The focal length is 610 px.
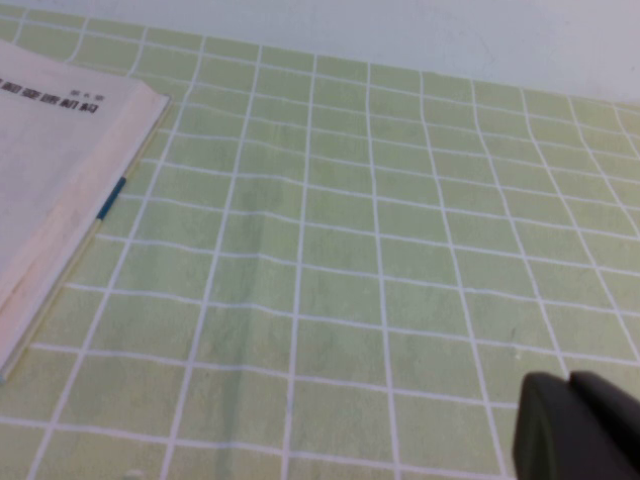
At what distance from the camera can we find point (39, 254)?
301 millimetres

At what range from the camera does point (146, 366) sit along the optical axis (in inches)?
10.65

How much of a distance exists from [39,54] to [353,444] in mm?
377

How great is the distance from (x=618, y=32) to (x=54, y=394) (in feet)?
1.75

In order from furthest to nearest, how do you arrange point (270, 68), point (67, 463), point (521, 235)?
point (270, 68) → point (521, 235) → point (67, 463)

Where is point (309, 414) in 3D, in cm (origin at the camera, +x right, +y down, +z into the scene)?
(-0.4, 7.6, 26.7)

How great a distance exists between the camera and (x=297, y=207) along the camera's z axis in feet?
1.25

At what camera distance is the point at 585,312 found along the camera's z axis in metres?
0.35

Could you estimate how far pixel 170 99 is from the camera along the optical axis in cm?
45.2

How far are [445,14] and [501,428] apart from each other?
0.38 m

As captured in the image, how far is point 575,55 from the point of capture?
56.0 centimetres

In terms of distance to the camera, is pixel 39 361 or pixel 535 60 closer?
pixel 39 361

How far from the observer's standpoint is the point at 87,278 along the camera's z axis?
0.998 ft

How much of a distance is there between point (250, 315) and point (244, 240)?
5.8 centimetres

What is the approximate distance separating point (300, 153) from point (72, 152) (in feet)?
0.48

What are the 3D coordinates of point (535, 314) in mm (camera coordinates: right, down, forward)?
(120, 42, 344)

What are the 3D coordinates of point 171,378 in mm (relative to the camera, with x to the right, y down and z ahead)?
(-65, 61, 268)

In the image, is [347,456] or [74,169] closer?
[347,456]

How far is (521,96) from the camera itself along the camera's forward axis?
0.57m

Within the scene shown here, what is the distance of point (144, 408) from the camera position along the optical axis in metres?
0.26

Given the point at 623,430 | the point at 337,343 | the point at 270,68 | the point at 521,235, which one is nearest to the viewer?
the point at 623,430

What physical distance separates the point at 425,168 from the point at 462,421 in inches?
8.37

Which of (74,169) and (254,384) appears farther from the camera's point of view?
(74,169)
